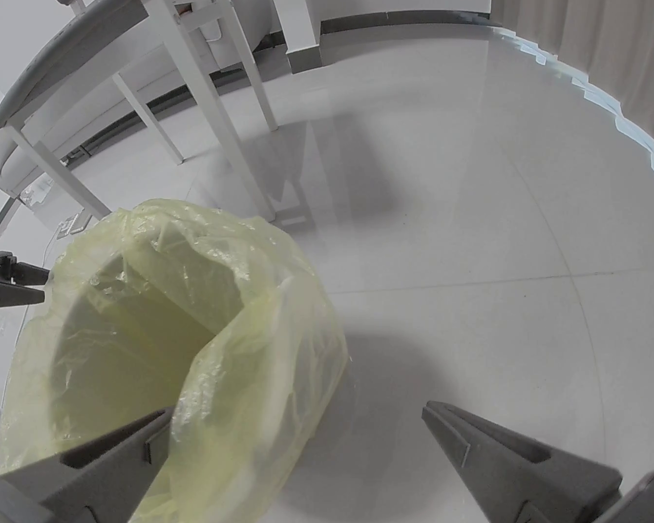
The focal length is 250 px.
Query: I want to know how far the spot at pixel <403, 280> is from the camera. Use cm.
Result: 38.2 centimeters.
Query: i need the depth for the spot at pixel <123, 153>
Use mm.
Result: Maybe 988 millimeters.
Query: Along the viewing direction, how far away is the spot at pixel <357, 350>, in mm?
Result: It's roughly 338 millimeters from the lens.
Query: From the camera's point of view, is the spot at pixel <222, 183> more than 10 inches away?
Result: Yes.
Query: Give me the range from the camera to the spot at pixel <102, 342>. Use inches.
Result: Estimated at 6.4 inches.
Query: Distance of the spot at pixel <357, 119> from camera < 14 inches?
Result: No.
